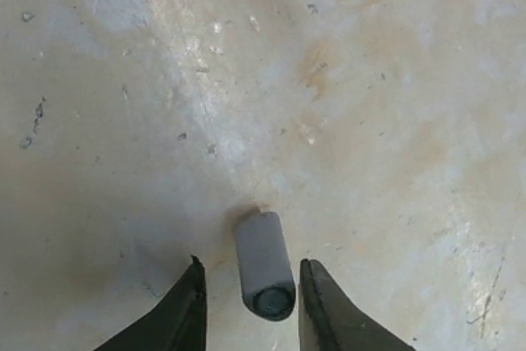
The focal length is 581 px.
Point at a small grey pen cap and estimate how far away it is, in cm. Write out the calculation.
Position in the image: (263, 257)
Edge pixels: (238, 269), (290, 263)
Apparent size = √((290 − 238)² + (269 − 263)²) = 52 px
True size ≈ 1.3 cm
Depth = focal length × true size / apparent size = 581 × 1.3 / 52 = 14.5 cm
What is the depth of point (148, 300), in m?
0.149
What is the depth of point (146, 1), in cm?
13.0
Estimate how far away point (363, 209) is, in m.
0.175
